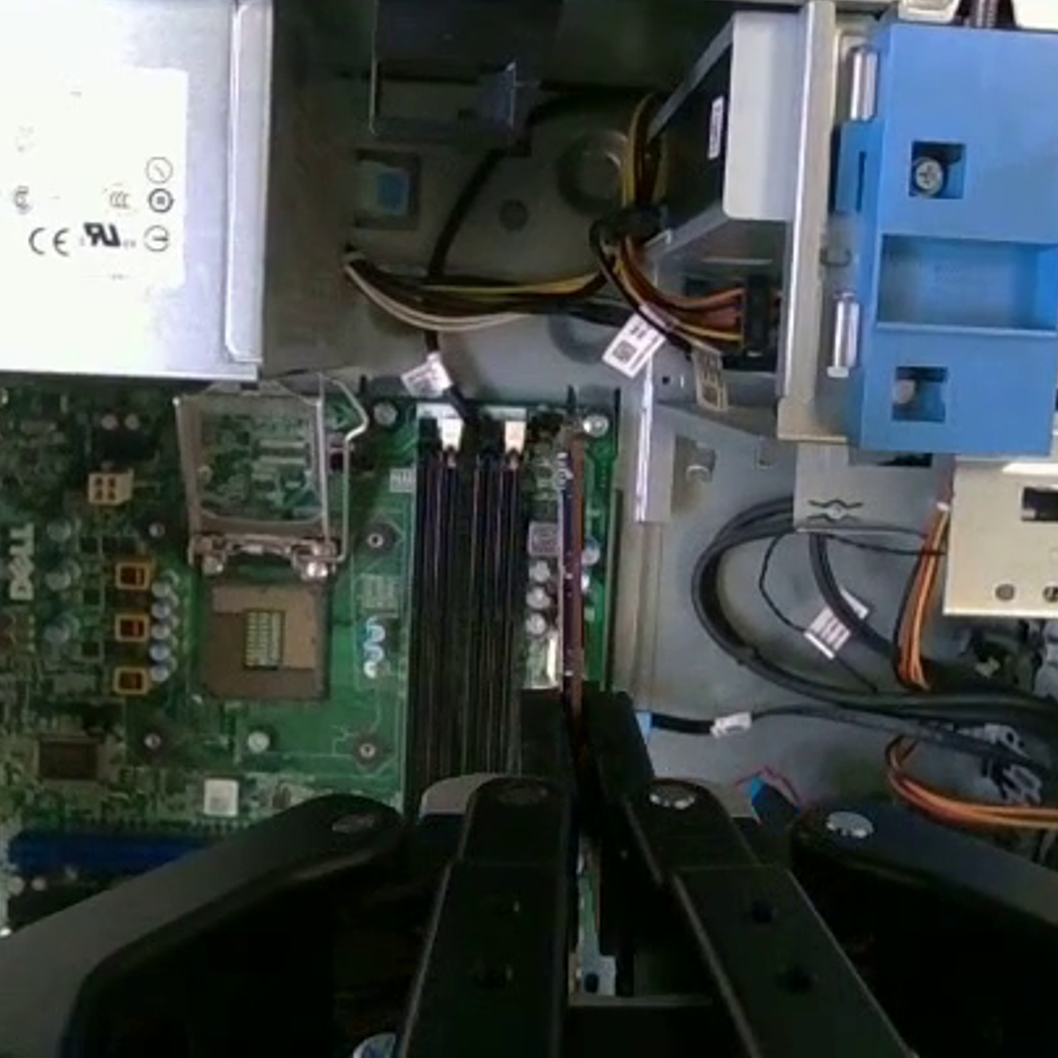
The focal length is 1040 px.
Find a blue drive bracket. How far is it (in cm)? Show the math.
Pixel: (957, 174)
Endpoints: (933, 451), (968, 28)
Span in the image = sqrt((968 - 933)^2 + (451 - 28)^2) = 424 px
Physical span ≈ 8.1 cm
Depth = focal length * physical span / span in the image = 1040 * 8.1 / 424 = 19.9 cm
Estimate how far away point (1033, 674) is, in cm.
35.9
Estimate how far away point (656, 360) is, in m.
0.359
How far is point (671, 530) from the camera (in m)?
0.374
